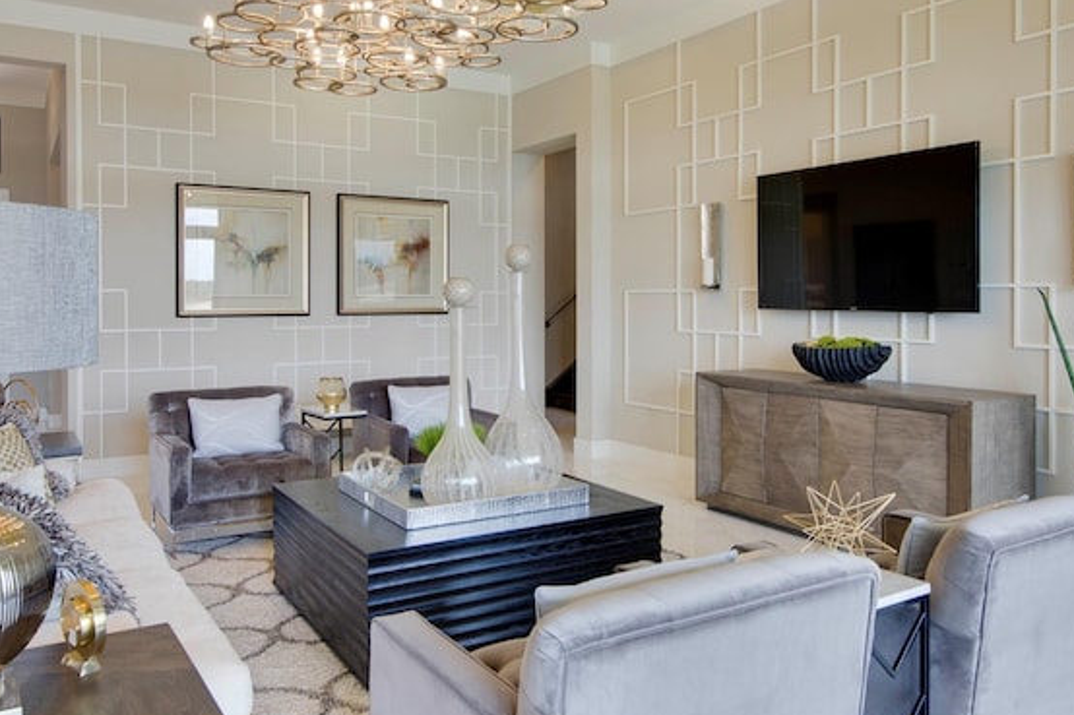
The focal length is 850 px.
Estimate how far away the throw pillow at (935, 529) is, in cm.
209.6
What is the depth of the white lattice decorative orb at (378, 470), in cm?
335.4
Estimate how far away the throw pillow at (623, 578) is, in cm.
159.5
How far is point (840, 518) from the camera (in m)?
2.234
